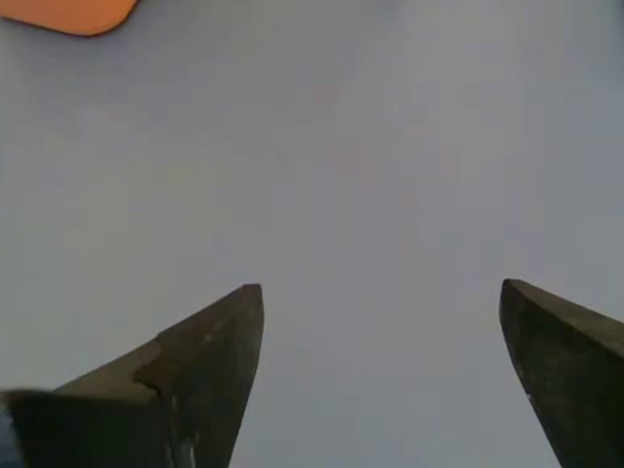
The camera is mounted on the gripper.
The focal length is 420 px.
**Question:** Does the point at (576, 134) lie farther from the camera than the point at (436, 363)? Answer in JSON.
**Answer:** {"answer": true}

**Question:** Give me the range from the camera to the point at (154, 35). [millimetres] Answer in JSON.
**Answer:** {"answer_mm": 343}

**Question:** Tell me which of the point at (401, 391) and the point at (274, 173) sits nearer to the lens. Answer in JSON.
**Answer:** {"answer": "point at (401, 391)"}

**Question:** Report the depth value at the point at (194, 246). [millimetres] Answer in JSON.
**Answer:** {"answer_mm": 270}

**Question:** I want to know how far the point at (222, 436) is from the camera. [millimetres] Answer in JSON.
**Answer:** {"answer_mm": 83}

